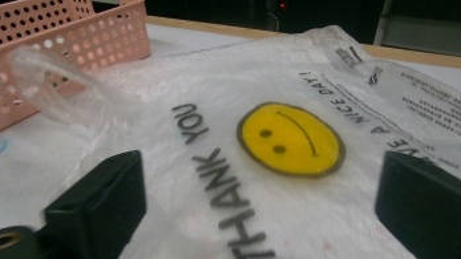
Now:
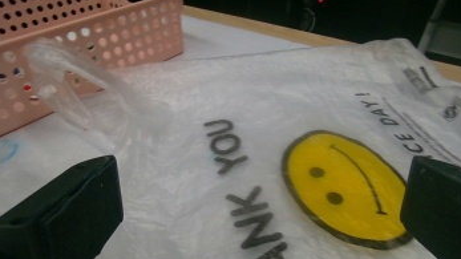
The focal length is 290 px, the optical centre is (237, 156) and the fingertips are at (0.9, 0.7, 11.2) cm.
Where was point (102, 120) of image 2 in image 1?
[82, 114]
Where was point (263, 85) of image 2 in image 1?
[221, 73]
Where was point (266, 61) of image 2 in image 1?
[222, 54]
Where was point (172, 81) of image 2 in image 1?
[141, 77]
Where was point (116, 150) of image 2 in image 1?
[96, 134]
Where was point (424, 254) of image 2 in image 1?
[346, 178]
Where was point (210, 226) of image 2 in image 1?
[180, 180]
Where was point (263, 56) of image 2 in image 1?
[219, 49]
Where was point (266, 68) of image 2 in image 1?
[222, 59]
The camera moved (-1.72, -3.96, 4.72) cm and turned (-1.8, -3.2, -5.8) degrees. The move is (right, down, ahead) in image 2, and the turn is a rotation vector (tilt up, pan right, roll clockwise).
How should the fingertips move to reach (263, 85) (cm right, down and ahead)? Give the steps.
Match in image 1: (221, 73)
Lens distortion: small
With the camera's turn undone = (221, 73) rotated by (1.8, 3.2, 5.8) degrees = (246, 63)
Parallax in y = 63 - 85 = -22 px
Pixels from centre = 63 - 156 = -93 px
Depth = (focal length × move down - pixels from centre × move ahead) / parallax = (290 × (-3.96) - (-93) × 4.72) / (-22) = (-1148.4 - (-438.96)) / (-22) = -709.44 / (-22) = 32.2 cm
Right of the camera = (x - centre x) × depth / focal length = (263 - 237) × 32.2 / 290 = 2.9 cm
Down from the camera = (y - centre y) × depth / focal length = (85 - 156) × 32.2 / 290 = -7.9 cm
From the fingertips = (right, down, depth) - fingertips = (2.9, -7.9, 32.2) - (0.9, 0.7, 11.2) = (2.0, -8.6, 21.0) cm
If I closed now, would that point be between the fingertips? no
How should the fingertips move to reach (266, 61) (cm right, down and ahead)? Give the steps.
Match in image 1: (222, 54)
Lens distortion: small
With the camera's turn undone = (222, 54) rotated by (1.8, 3.2, 5.8) degrees = (249, 44)
Parallax in x = 249 - 266 = -17 px
Pixels from centre = 249 - 237 = 12 px
Depth = (focal length × move right - pixels from centre × move ahead) / parallax = (290 × (-1.72) - 12 × 4.72) / (-17) = (-498.8 - 56.64) / (-17) = -555.44 / (-17) = 32.7 cm
Right of the camera = (x - centre x) × depth / focal length = (266 - 237) × 32.7 / 290 = 3.3 cm
Down from the camera = (y - centre y) × depth / focal length = (61 - 156) × 32.7 / 290 = -10.7 cm
From the fingertips = (right, down, depth) - fingertips = (3.3, -10.7, 32.7) - (0.9, 0.7, 11.2) = (2.4, -11.4, 21.5) cm
If I closed now, would that point be between the fingertips? no
